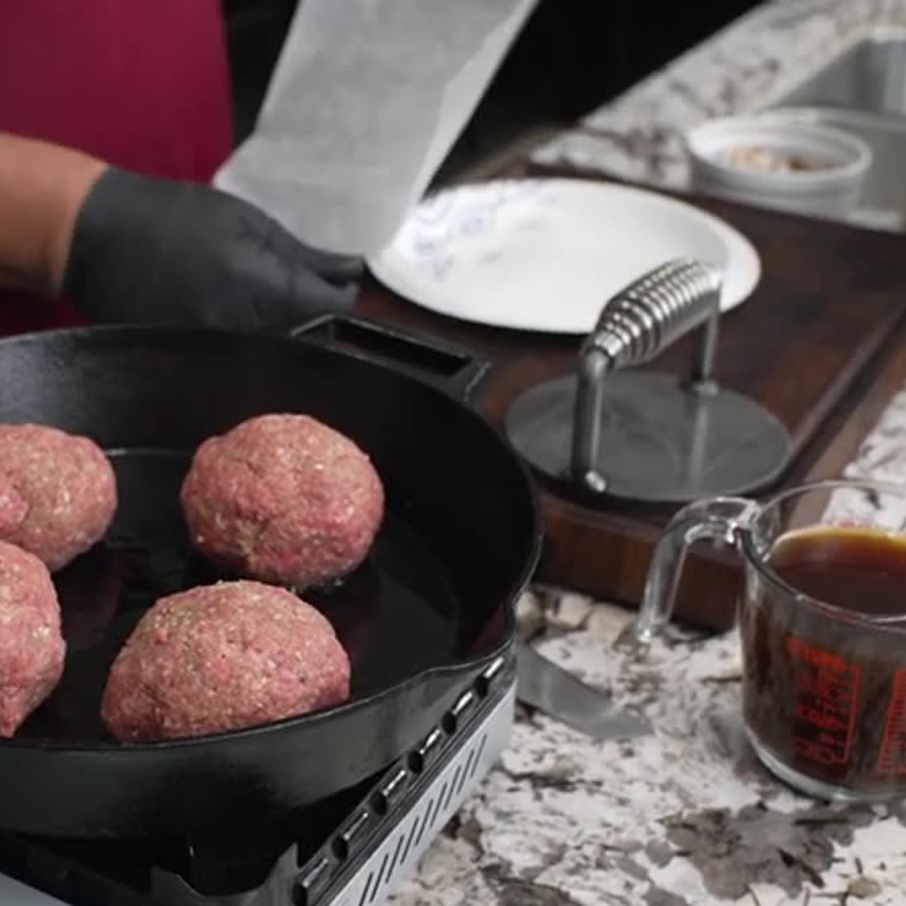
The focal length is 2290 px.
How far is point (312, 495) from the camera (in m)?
0.883
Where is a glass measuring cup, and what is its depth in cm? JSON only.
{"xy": [861, 624], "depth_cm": 83.9}
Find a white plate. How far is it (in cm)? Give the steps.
Pixel: (552, 248)
Edges: (369, 259), (747, 242)
Size in pixels = √((747 - 369)² + (259 - 242)²) = 378 px
Real size ≈ 21.1 cm
Distance = focal length × real size / size in pixels = 2290 × 21.1 / 378 = 127.8 cm
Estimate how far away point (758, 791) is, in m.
0.899
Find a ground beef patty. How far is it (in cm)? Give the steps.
Pixel: (223, 665)
Edges: (103, 691), (335, 640)
Size in pixels = √((335 - 103)² + (691 - 640)²) = 238 px
Real size ≈ 8.3 cm
Distance = focal length × real size / size in pixels = 2290 × 8.3 / 238 = 79.9 cm
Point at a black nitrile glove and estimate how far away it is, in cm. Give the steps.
Pixel: (197, 261)
Edges: (72, 236), (353, 289)
Size in pixels = √((353 - 72)² + (289 - 236)²) = 286 px
Real size ≈ 13.3 cm
Distance = focal length × real size / size in pixels = 2290 × 13.3 / 286 = 106.5 cm
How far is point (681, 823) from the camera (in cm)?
88.3
